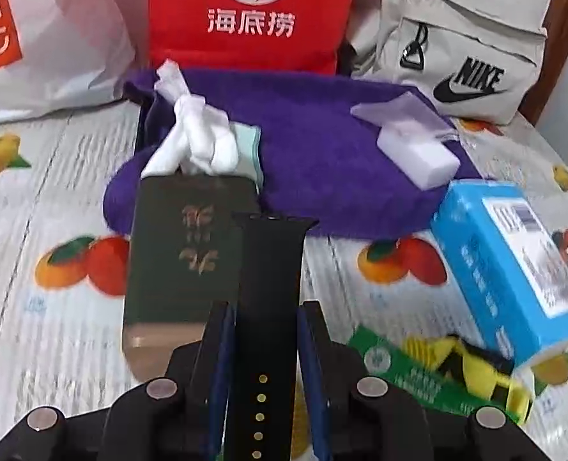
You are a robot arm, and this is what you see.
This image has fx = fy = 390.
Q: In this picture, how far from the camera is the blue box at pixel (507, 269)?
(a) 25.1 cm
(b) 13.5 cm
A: (a)
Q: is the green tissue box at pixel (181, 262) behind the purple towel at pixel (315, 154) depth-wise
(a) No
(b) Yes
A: (a)
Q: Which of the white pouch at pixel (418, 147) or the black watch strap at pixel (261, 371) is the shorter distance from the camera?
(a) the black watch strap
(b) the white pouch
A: (a)
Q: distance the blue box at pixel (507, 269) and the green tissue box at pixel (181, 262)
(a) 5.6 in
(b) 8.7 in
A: (b)
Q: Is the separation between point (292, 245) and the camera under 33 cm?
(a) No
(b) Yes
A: (b)
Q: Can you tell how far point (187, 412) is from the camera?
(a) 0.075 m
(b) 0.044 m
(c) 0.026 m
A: (a)
